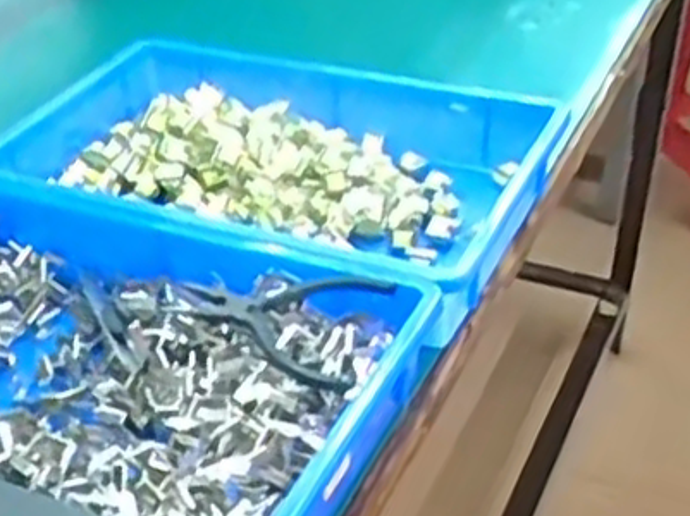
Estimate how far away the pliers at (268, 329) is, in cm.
60.6
